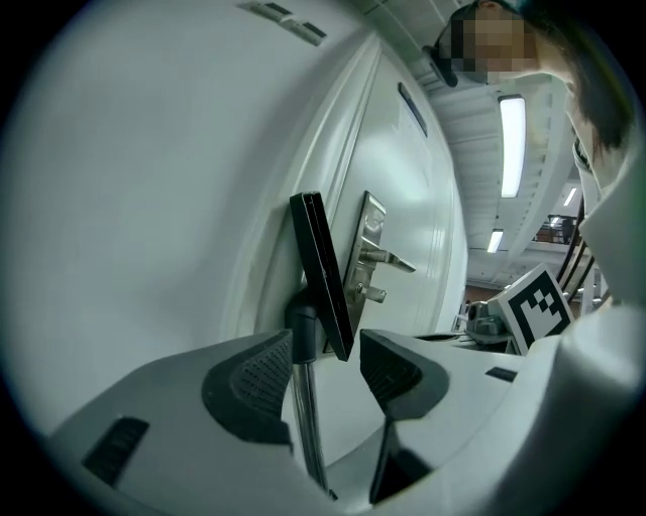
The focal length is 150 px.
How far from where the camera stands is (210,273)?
0.473ft

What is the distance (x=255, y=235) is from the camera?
16.6cm

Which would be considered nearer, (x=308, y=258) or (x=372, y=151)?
(x=308, y=258)

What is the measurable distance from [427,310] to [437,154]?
88.8 cm

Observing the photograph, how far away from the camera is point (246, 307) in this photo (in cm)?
14.4

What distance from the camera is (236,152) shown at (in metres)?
0.145

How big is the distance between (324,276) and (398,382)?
4.98 inches

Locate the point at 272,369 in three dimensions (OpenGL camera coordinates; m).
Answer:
(-0.029, -0.061, -0.069)

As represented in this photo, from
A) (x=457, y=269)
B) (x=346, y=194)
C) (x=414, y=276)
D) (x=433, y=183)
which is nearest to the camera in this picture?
(x=346, y=194)

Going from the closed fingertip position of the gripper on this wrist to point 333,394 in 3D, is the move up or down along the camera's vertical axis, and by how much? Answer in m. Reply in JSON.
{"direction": "down", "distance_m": 0.288}

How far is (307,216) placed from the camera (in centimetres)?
14.9

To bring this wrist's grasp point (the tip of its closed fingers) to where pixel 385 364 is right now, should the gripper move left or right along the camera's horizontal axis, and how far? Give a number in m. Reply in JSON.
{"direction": "right", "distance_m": 0.022}

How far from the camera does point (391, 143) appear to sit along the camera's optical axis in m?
0.348

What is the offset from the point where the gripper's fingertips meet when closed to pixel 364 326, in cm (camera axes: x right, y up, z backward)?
(8.6, -11.1, -22.4)

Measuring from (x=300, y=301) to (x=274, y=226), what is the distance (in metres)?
0.091

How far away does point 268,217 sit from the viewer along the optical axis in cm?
15.2

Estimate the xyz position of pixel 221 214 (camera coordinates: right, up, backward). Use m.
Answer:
(-0.114, 0.047, -0.146)

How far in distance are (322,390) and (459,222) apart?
192.0cm

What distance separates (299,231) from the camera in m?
0.156

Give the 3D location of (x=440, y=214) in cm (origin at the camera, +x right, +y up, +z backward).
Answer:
(61.2, 22.5, -67.9)

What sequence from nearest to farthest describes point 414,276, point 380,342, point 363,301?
point 380,342 < point 363,301 < point 414,276

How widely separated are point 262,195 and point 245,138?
77mm

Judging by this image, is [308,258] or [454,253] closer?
[308,258]

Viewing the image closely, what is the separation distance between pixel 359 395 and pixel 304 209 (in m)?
0.557

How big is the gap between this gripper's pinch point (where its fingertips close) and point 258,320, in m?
0.098

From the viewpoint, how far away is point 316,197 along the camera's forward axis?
166 mm

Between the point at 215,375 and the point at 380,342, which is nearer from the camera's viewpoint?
the point at 215,375
